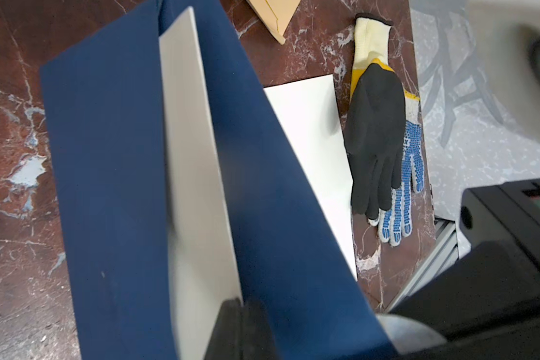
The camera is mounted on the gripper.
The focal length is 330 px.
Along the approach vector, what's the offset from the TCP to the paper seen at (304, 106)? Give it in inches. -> Close to 10.7in.
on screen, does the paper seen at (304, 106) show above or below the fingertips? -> The paper seen at (304, 106) appears above the fingertips in the camera image.
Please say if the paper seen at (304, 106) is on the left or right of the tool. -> Going by the photo, right.
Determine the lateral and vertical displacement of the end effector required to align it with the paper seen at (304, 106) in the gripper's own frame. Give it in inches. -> Go 2.7in right and 2.0in down.
